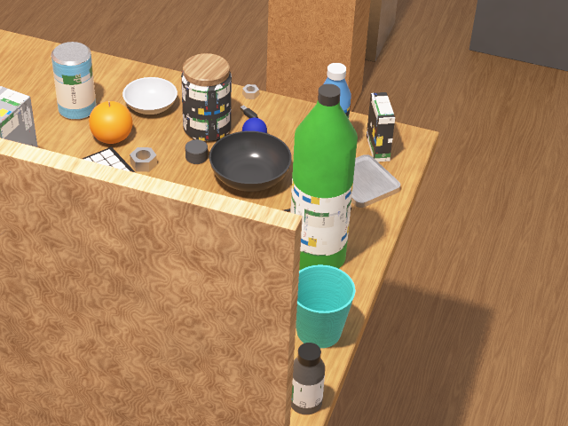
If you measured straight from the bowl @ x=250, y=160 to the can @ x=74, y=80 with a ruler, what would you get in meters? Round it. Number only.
0.3
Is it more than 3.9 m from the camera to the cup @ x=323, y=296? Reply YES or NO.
NO
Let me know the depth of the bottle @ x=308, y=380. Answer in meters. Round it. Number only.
1.5
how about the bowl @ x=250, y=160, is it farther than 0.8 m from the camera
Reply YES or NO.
YES
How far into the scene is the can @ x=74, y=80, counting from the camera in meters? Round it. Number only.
1.9
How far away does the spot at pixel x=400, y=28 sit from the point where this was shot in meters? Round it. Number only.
3.6
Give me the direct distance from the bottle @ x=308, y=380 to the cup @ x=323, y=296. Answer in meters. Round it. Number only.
0.2
